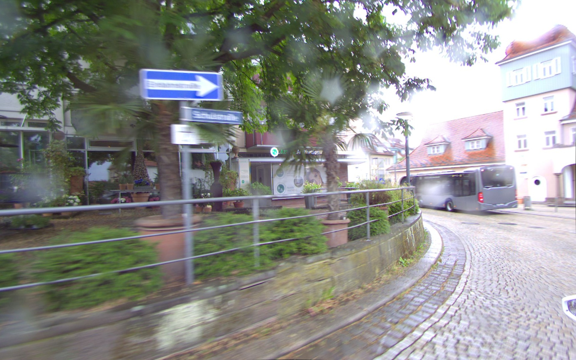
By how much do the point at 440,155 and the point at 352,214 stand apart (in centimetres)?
3631

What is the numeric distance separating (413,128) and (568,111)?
30746 millimetres

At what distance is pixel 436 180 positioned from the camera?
76.6ft

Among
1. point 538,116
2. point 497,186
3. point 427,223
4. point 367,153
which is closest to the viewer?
point 427,223

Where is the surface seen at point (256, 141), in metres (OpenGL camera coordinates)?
(-1.69, 1.95, -14.68)

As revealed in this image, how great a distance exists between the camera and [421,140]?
136 feet

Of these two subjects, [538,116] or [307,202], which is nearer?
[307,202]

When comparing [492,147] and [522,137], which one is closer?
[522,137]

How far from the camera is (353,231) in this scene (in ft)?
18.2

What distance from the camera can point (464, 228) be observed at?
11.9 m

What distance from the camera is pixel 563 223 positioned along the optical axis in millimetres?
13494

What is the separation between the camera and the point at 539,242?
9047mm

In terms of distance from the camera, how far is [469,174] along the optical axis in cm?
1949

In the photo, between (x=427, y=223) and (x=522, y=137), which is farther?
(x=522, y=137)

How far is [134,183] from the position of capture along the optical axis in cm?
1055

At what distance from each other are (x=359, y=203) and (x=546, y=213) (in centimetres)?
1684

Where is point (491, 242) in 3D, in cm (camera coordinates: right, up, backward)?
(599, -173, -878)

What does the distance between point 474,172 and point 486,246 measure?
41.9 feet

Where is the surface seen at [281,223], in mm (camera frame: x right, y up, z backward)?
(-110, -530, -3894)

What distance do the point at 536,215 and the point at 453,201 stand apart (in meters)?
5.08

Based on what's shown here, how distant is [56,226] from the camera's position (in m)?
7.06

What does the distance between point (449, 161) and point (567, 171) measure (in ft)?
35.1

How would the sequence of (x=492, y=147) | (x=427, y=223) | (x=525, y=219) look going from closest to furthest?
(x=427, y=223) < (x=525, y=219) < (x=492, y=147)
